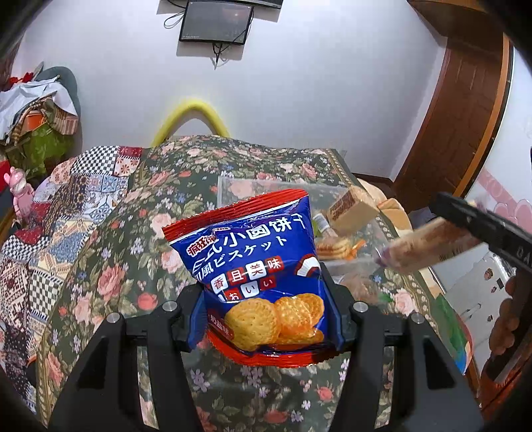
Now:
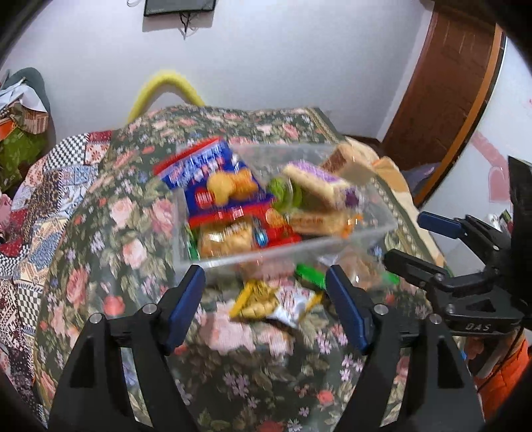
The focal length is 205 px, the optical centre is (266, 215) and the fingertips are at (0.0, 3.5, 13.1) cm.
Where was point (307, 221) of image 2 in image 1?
[320, 249]
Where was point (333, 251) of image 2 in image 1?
[340, 273]
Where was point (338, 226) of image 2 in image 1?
[345, 253]
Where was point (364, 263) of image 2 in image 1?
[364, 285]
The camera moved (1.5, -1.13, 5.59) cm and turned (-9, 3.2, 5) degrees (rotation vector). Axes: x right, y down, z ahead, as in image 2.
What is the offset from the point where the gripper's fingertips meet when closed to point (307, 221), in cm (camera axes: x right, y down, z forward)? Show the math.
Match in image 1: (320, 249)
Lens distortion: too large to triangulate
Depth by eye ≈ 22.9 cm
Right of the camera = (x − centre x) × depth ÷ focal length = (307 − 266) × 22.9 ÷ 205 = 4.6 cm
Down from the camera = (y − centre y) × depth ÷ focal length = (221 − 215) × 22.9 ÷ 205 = 0.7 cm
Offset = (right, down, depth) − fingertips = (4.6, 0.7, 22.9) − (0.0, 3.5, 13.1) = (4.6, -2.8, 9.8) cm
Is that point where the fingertips would close? no
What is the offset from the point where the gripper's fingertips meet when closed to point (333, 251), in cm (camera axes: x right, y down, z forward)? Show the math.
Match in image 1: (340, 273)
Lens distortion: too large to triangulate
Depth by eye ≈ 20.2 cm
Right of the camera ≈ 6.9 cm
Down from the camera ≈ 3.8 cm
Offset = (right, down, depth) − fingertips = (6.9, 3.8, 20.2) − (0.0, 3.5, 13.1) = (6.9, 0.3, 7.1) cm
Is that point where the fingertips would close? no
